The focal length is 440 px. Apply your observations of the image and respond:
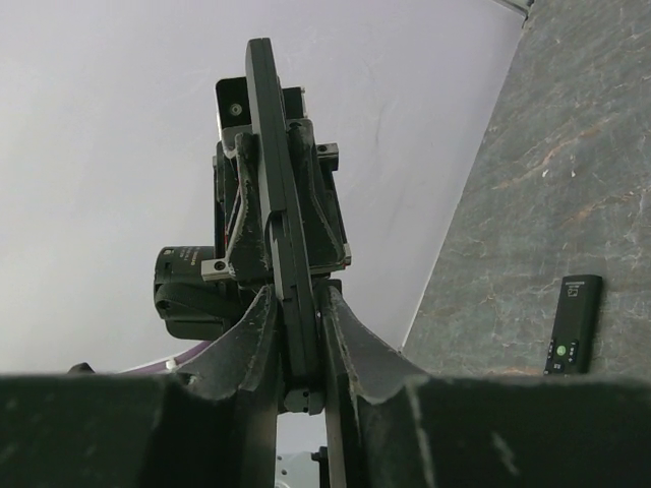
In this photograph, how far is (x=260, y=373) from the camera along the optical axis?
0.077 metres

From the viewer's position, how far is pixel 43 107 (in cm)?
65.4

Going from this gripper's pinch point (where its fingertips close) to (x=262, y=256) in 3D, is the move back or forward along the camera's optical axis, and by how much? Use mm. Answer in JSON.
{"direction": "forward", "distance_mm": 58}

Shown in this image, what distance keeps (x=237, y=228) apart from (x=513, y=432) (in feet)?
0.554

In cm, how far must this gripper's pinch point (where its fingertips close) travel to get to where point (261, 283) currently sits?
8.6

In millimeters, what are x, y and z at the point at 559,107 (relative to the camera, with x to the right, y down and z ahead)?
(289, -169, 551)

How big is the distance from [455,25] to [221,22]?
396 mm

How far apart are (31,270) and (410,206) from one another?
2.077ft

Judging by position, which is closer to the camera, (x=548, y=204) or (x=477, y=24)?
(x=548, y=204)

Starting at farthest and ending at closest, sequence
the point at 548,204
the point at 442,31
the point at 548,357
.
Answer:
the point at 442,31
the point at 548,204
the point at 548,357

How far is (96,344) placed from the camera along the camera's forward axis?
70.1 centimetres

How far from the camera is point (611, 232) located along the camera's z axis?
41.2 cm

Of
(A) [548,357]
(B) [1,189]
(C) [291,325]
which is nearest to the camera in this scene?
(C) [291,325]

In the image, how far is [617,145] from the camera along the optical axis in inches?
17.38

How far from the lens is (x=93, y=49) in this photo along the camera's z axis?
65.9 cm

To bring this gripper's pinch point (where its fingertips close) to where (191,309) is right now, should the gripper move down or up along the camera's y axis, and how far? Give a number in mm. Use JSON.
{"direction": "down", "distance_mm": 30}

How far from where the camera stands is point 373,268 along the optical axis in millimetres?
778

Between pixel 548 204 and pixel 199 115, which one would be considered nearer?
pixel 548 204

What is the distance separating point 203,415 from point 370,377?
0.120ft

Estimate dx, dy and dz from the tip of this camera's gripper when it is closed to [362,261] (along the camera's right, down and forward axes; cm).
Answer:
(7.2, 1.4, 62.4)

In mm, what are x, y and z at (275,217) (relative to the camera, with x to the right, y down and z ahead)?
(-16, -9, 140)

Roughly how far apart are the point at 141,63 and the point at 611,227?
0.666 metres

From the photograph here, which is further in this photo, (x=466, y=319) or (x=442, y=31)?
(x=442, y=31)

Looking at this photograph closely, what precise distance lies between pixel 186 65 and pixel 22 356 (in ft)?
1.757

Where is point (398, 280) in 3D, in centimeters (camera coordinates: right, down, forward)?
(12.9, 6.4, 78.8)

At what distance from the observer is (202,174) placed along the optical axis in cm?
70.8

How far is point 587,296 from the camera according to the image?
39.6 cm
